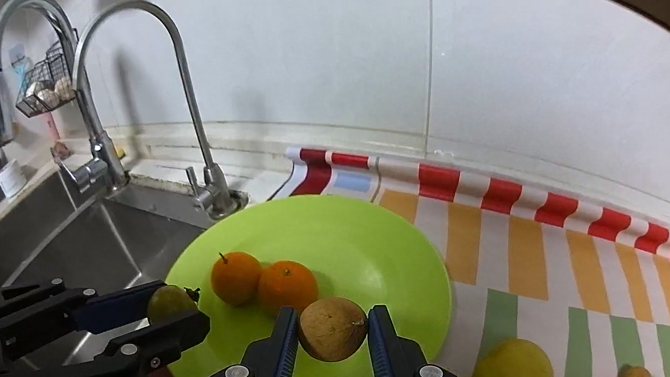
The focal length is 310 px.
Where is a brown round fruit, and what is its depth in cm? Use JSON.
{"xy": [332, 335], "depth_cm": 11.0}
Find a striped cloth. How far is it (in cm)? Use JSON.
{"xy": [555, 268], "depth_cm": 23.1}
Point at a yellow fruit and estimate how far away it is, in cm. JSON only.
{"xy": [512, 371], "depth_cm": 13.3}
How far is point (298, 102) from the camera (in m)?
0.34
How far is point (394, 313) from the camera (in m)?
0.21
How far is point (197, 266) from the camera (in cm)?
24.5
